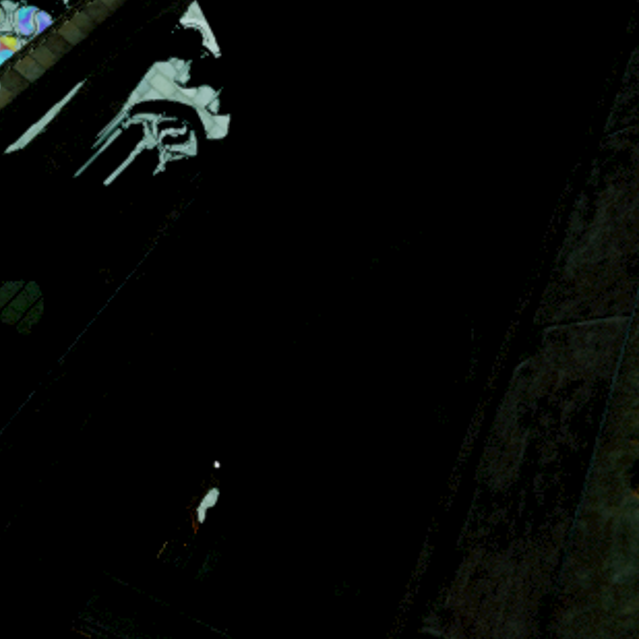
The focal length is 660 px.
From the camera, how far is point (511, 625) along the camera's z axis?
94cm

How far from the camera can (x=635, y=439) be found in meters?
0.71

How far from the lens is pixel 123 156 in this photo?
28000mm

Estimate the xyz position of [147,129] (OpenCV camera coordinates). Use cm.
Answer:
(-512, -600, 2120)

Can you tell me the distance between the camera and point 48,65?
46.8 ft

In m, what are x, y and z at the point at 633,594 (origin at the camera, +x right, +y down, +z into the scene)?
(0.30, 0.26, 0.61)

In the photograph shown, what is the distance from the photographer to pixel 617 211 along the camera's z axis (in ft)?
4.32

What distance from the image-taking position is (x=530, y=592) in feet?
3.10

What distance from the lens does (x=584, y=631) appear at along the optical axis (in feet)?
2.08

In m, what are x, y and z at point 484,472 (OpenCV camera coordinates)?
(0.30, 0.27, 1.16)

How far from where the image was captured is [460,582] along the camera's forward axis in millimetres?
1059

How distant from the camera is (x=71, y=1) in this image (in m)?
20.5
